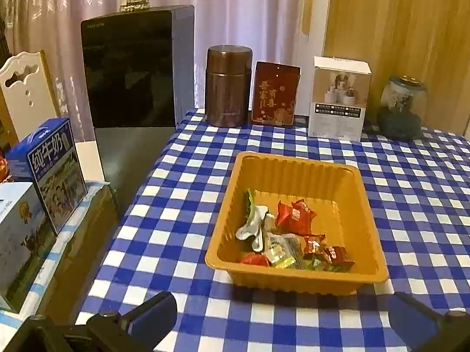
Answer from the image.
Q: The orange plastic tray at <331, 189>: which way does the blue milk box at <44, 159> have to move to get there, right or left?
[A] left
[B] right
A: [B]
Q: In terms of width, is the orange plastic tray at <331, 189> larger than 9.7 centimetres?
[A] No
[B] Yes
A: [B]
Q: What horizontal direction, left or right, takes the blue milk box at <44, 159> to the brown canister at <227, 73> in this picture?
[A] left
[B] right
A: [B]
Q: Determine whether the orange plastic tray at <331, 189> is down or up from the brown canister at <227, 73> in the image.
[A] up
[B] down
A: [B]
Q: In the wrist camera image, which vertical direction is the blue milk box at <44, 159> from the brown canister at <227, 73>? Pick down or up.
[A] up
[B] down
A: [B]
